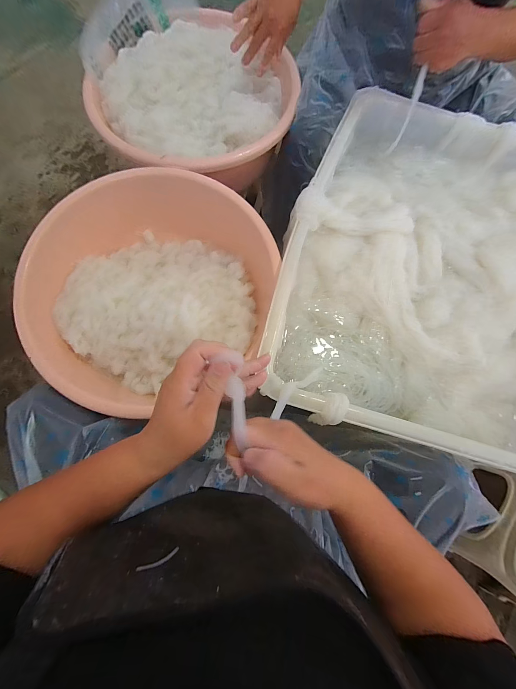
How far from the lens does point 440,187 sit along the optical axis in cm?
60.2

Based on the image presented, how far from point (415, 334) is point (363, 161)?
40.9cm

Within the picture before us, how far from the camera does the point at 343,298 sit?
1.733 feet

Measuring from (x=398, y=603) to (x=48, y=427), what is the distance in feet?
1.637

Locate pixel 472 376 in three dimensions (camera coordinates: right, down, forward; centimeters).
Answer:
(38.0, 5.7, 48.9)

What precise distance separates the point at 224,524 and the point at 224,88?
854 millimetres

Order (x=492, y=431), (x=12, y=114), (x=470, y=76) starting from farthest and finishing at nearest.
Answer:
(x=12, y=114)
(x=470, y=76)
(x=492, y=431)

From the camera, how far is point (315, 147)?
0.593 metres

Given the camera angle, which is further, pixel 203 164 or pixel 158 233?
pixel 158 233

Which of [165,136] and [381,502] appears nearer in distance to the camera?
[381,502]

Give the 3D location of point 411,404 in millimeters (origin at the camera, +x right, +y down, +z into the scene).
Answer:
(271, 106, 489)

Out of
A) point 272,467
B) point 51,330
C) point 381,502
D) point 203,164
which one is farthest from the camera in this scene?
point 203,164

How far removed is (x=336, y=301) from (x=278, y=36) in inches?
20.34

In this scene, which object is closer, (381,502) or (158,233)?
(381,502)

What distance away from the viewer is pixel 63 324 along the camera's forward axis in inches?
20.94

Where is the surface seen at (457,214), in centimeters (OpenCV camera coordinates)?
(41.6, -27.2, 57.5)

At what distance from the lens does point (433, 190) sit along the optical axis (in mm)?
597

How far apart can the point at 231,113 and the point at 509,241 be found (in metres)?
0.622

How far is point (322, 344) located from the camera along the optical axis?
51.6cm

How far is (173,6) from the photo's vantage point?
0.647 m

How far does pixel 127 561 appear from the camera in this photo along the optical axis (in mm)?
210

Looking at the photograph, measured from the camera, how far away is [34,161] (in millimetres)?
1056

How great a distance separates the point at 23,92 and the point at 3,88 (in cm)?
9.8
